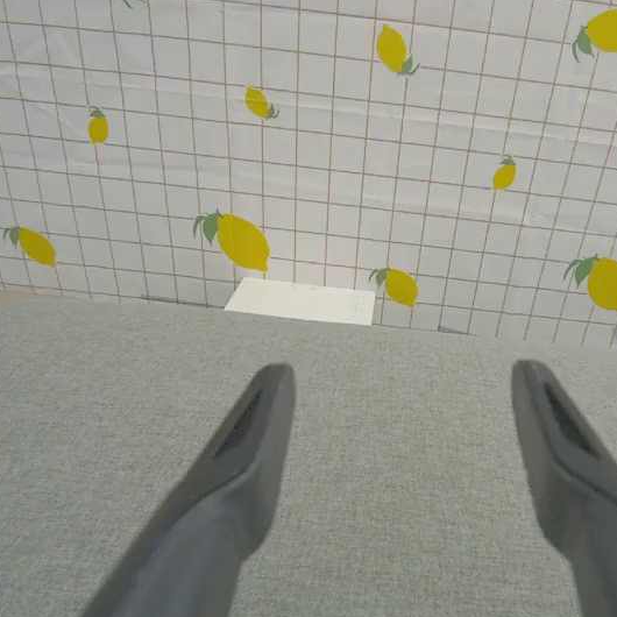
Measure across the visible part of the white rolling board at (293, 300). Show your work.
Physical span ≈ 22.0 cm
Edges: (233, 293), (372, 310)
Span in pixels = √((372 − 233)² + (310 − 293)²) = 140 px
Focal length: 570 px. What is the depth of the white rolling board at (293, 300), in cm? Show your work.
Depth = focal length × physical span / span in pixels = 570 × 22.0 / 140 = 89.6 cm
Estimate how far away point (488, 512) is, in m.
0.26
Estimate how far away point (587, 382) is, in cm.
37.5
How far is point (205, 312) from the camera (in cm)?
41.8
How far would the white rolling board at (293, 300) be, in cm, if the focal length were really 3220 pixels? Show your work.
Depth = focal length × physical span / span in pixels = 3220 × 22.0 / 140 = 506.0 cm
